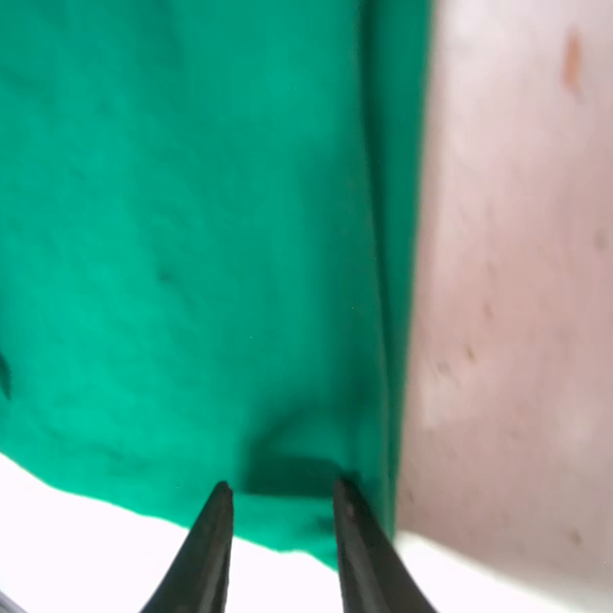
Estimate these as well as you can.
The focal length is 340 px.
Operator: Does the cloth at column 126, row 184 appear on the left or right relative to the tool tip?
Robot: left
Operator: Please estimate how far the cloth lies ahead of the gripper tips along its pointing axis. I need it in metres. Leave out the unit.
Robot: 0.022
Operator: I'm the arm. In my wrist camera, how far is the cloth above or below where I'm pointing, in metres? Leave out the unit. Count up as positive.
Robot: +0.075
